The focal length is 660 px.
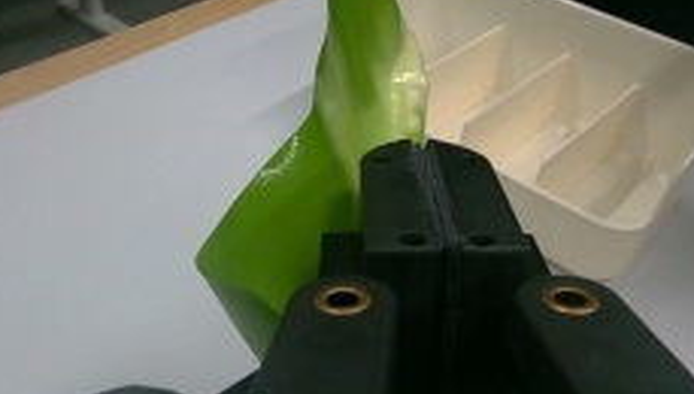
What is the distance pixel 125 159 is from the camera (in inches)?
16.92

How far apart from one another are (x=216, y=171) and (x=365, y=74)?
11.94 inches

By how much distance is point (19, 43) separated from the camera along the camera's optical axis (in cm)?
184.5

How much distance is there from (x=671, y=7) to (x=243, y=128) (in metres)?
0.813

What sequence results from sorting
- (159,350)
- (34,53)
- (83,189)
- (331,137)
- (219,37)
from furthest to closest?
(34,53)
(219,37)
(83,189)
(159,350)
(331,137)

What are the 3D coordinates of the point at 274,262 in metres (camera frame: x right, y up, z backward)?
(-0.014, -0.013, -0.130)

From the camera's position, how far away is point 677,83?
401mm

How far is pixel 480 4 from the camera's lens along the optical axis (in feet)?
1.547

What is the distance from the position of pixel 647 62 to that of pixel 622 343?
389 mm

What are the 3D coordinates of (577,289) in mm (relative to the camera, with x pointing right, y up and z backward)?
(28, -11, -78)

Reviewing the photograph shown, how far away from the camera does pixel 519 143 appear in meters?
0.447

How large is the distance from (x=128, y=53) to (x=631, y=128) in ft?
1.302

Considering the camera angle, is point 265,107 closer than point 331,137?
No

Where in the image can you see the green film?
(350, 59)

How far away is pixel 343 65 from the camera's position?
139mm

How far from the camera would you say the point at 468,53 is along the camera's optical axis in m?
0.440

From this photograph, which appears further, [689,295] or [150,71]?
[150,71]

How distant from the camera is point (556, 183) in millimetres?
386
